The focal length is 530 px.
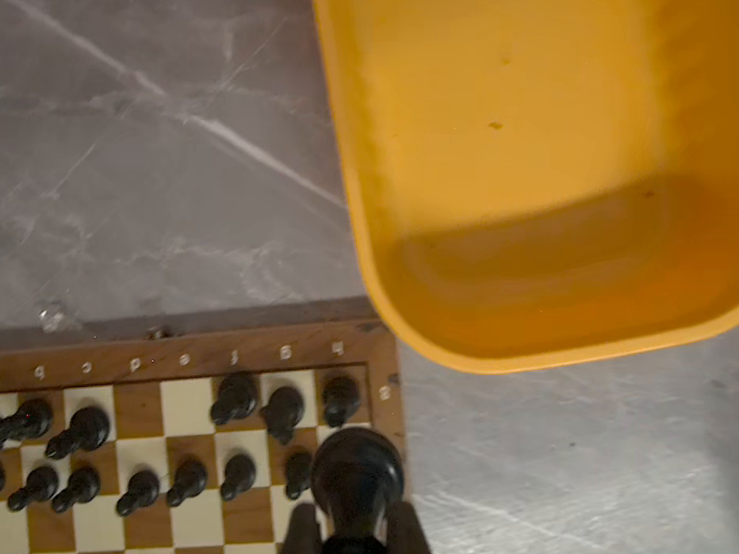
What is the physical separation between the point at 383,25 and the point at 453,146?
0.220ft

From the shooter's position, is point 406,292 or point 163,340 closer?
point 406,292

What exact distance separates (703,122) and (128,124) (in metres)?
0.278

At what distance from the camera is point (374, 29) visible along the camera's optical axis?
26.0 cm

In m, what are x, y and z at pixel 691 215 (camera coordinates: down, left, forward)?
(-0.027, -0.148, 0.248)

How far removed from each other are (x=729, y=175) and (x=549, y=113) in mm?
79

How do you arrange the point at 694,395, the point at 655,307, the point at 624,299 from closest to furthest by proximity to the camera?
the point at 655,307
the point at 624,299
the point at 694,395

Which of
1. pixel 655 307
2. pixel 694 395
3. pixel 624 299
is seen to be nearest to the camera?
pixel 655 307

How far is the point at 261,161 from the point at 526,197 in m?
0.135

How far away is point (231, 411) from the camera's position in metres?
0.253

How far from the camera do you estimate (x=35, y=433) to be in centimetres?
26.4

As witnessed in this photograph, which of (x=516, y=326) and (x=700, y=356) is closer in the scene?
(x=516, y=326)

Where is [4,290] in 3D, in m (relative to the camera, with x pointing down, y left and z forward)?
(0.006, 0.198, 0.284)

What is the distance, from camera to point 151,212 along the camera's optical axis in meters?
0.276

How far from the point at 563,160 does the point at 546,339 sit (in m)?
0.091

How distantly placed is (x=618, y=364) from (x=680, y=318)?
6.3cm

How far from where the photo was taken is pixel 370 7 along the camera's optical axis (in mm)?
259

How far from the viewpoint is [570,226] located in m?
0.261

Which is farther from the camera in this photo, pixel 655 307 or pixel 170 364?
pixel 170 364

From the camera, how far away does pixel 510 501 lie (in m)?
0.274

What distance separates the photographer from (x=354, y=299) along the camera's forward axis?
0.273 m

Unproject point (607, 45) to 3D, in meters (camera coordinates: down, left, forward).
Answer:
(-0.106, -0.116, 0.255)

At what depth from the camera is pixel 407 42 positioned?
0.260 m
